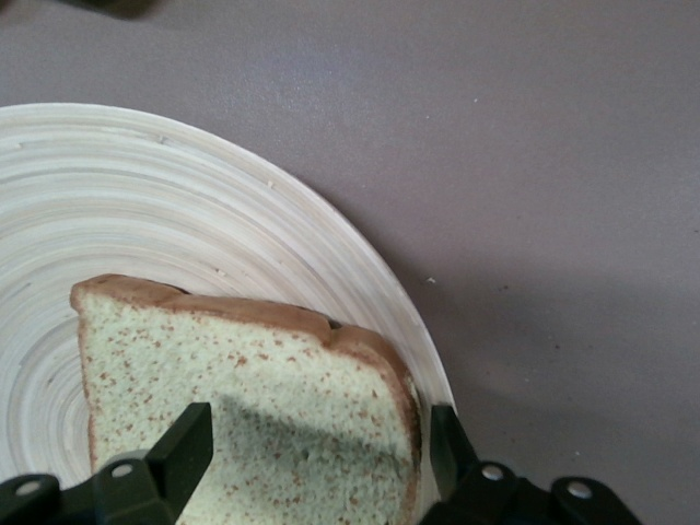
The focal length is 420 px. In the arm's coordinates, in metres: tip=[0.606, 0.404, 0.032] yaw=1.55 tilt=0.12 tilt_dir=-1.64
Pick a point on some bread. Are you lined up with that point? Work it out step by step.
Bread: at (312, 398)
Where the gripper would land: (325, 418)
Error right in the picture ~ -0.002 m
Error up in the picture ~ 0.013 m
Picture right, in the arm's axes = (cos(yaw), sin(yaw)) = (cos(1.55), sin(1.55)) = (0.021, 1.000)
Picture up, in the arm's axes = (-sin(yaw), cos(yaw)) = (-1.000, 0.021)
Move = error right * picture right + error up * picture up = -0.002 * (0.021, 1.000) + 0.013 * (-1.000, 0.021) = (-0.013, -0.002) m
New position = tip + move = (0.606, 0.404) + (-0.013, -0.002) = (0.593, 0.402) m
Length of the move = sqrt((-0.013)**2 + (-0.002)**2) = 0.013 m
Lined up (within 0.02 m)? 0.013 < 0.02, so yes
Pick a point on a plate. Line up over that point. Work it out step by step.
Plate: at (115, 190)
Where the gripper would land: (325, 418)
Error right in the picture ~ -0.080 m
Error up in the picture ~ 0.088 m
Picture right, in the arm's axes = (cos(yaw), sin(yaw)) = (cos(1.55), sin(1.55)) = (0.021, 1.000)
Picture up, in the arm's axes = (-sin(yaw), cos(yaw)) = (-1.000, 0.021)
Move = error right * picture right + error up * picture up = -0.080 * (0.021, 1.000) + 0.088 * (-1.000, 0.021) = (-0.090, -0.078) m
New position = tip + move = (0.606, 0.404) + (-0.090, -0.078) = (0.516, 0.326) m
Length of the move = sqrt((-0.090)**2 + (-0.078)**2) = 0.119 m
Already lined up (within 0.02 m)? 0.119 >= 0.02, so no
